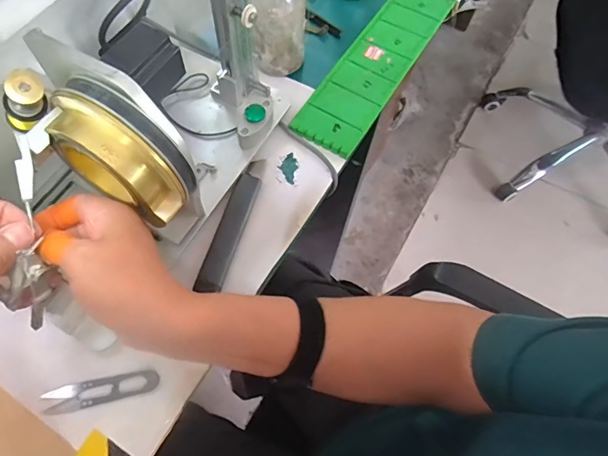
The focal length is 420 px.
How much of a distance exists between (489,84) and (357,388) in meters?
1.401

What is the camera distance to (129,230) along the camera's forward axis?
0.291 m

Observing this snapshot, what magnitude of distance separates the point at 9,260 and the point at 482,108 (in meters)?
1.480

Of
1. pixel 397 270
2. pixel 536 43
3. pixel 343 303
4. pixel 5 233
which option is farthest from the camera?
pixel 536 43

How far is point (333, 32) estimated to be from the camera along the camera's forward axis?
586 millimetres

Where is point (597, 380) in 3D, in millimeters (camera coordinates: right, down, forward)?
(174, 90, 276)

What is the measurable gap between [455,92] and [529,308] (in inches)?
44.35

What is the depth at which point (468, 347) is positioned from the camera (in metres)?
0.355

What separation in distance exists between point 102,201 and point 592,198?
1423 mm

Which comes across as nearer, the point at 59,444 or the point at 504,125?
the point at 59,444

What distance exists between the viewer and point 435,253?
51.09 inches

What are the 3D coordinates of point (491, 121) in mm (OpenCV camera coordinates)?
(599, -347, 1403)

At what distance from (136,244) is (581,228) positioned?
1.347 meters

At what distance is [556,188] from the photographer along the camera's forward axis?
131.1cm

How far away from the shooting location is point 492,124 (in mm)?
1398

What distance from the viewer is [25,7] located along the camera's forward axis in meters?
0.292

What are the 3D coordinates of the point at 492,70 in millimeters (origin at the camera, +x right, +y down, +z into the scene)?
(637, -539, 1475)

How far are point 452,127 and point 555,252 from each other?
1.629ft

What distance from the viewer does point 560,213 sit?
4.260 feet

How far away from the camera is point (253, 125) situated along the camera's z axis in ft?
1.530

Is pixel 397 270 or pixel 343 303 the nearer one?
pixel 343 303

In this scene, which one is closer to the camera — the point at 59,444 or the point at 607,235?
the point at 59,444

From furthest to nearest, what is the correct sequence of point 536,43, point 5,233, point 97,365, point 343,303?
point 536,43 > point 97,365 > point 343,303 > point 5,233
